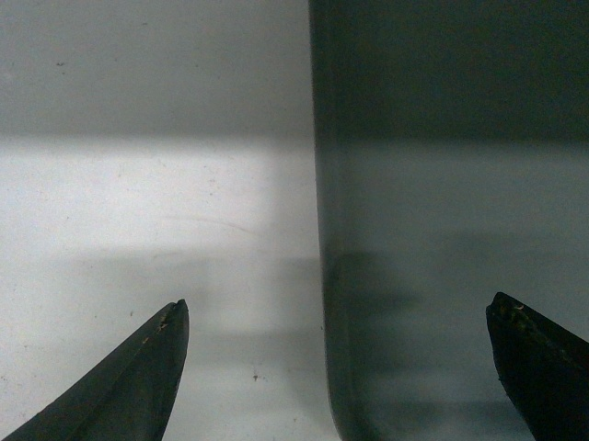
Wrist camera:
Relative to the camera, is pixel <356, 410> nearer than pixel <282, 93>? yep
Find the depth of pixel <49, 114>. 14.4 cm
Determine the distance from pixel <356, 410> to pixel <63, 416>. 7.7 cm
